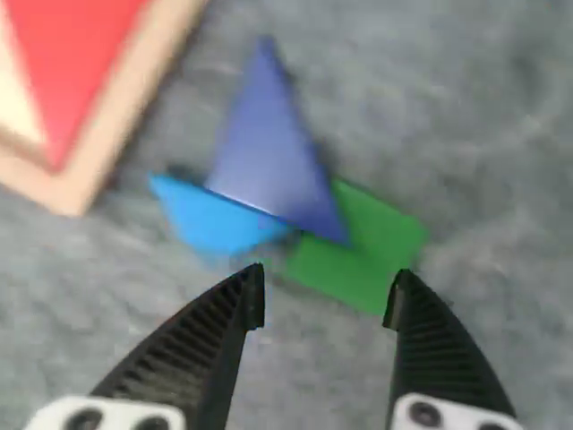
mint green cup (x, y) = Not in frame.
estimated 3D distance, the dark blue triangle near <269, 157> to the spot at pixel <176, 327> (cm) = 5.4
light blue triangle position in the image = <209, 219>
nearer of the spot at pixel <267, 388> and the spot at pixel <386, 38> = spot at pixel <386, 38>
